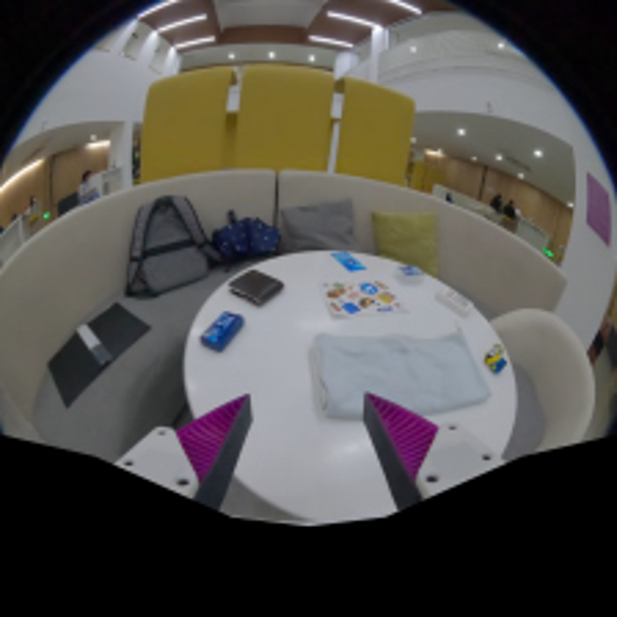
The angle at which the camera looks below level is 37°.
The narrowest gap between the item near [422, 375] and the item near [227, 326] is 15.6 centimeters.
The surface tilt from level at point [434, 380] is 2°.
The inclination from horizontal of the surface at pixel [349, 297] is 1°.
